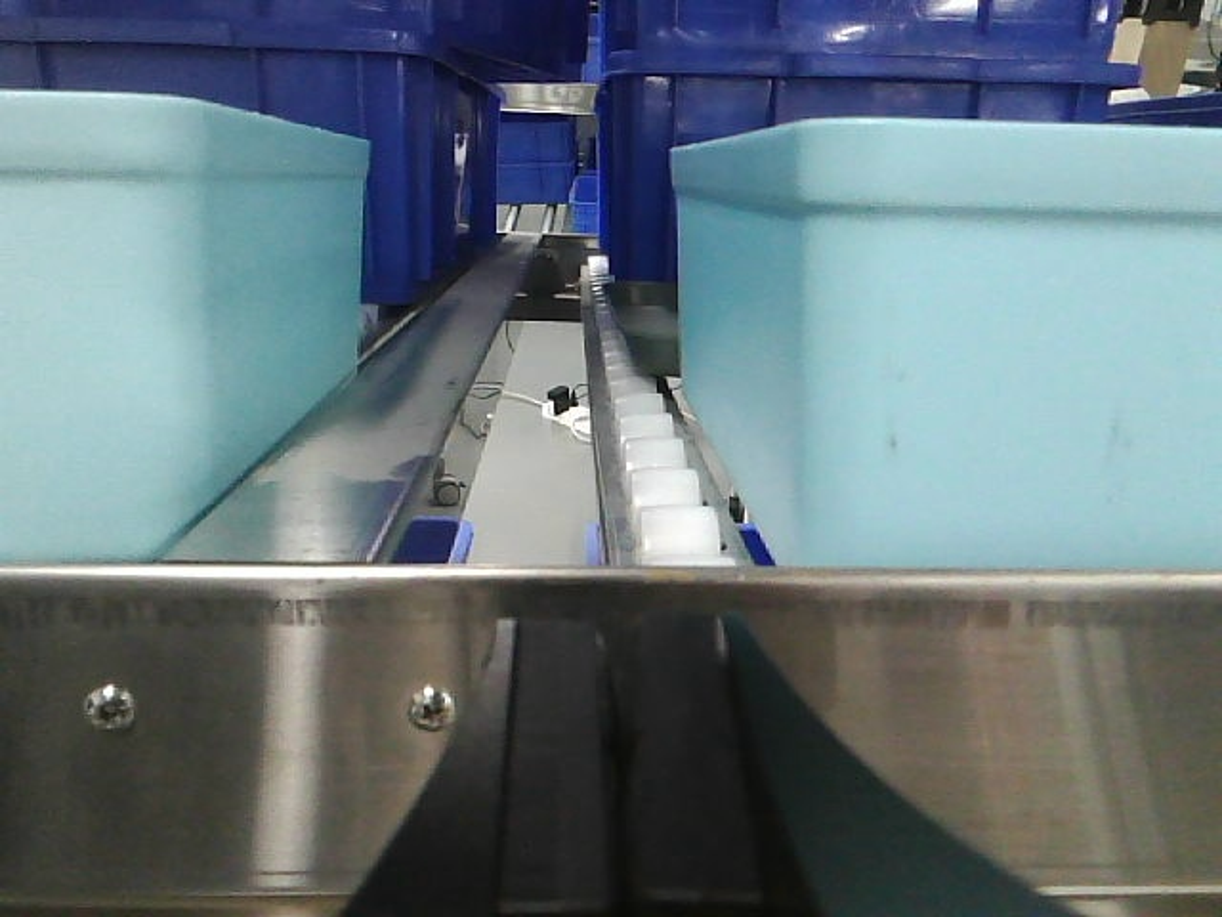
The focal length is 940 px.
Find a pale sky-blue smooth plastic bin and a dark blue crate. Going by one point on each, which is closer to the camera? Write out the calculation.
Pale sky-blue smooth plastic bin: at (180, 234), depth ~ 24.3 cm
Dark blue crate: at (426, 119), depth ~ 63.0 cm
Comparison: 24.3 < 63.0
Closer: pale sky-blue smooth plastic bin
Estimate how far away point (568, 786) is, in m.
0.08
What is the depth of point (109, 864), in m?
0.20
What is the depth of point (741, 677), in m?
0.10
